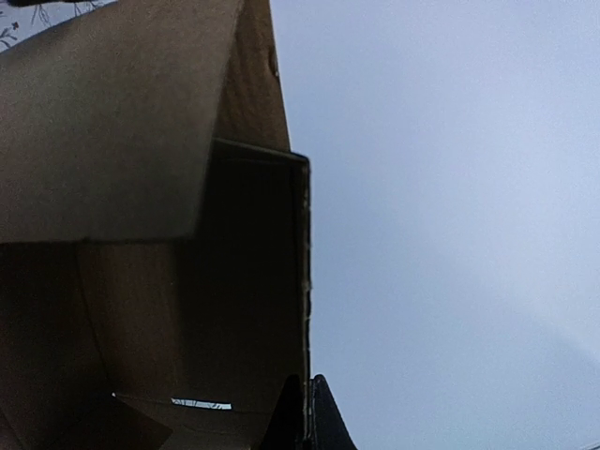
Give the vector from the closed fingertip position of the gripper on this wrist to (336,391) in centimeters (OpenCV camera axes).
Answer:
(5.8, 23.6, 40.1)

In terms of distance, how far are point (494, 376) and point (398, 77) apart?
1.771 ft

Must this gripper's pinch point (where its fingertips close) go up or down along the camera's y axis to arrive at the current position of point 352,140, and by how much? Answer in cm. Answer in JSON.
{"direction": "up", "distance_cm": 18.2}

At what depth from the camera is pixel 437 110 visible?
0.461 meters

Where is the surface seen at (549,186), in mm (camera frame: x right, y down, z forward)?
(422, -63, 428)

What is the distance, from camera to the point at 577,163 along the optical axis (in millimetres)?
414

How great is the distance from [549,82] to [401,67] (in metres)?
0.290

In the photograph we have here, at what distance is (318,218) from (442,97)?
0.286m

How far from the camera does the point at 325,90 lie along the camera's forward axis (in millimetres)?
489

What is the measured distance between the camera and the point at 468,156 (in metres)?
0.455

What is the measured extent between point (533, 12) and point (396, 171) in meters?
0.459

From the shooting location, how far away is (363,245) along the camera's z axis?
19.09 inches

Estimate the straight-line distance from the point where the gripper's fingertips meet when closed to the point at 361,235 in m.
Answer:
0.403

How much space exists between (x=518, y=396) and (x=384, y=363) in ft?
0.933

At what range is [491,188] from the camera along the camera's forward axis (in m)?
0.449

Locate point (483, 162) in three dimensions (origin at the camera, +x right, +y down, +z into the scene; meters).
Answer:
(0.291, -0.097, 0.450)

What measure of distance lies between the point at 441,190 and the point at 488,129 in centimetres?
13.7

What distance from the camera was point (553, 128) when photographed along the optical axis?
423mm

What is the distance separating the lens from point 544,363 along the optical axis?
1.409ft

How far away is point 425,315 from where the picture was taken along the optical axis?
47.0 centimetres

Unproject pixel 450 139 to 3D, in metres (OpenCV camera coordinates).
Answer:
(0.236, -0.133, 0.459)
